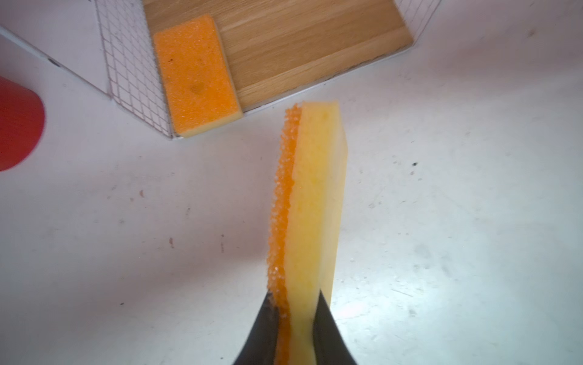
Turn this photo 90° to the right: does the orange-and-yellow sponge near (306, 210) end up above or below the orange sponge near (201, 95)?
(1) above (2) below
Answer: (2)
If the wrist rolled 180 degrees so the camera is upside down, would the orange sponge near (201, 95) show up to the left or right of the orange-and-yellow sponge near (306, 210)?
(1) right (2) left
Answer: (1)
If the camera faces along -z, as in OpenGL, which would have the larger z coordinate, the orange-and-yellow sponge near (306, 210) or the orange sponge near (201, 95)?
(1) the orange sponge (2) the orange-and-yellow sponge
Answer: (2)
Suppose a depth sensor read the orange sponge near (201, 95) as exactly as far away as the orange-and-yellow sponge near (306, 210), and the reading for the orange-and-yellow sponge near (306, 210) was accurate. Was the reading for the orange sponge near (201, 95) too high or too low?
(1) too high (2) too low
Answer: (2)
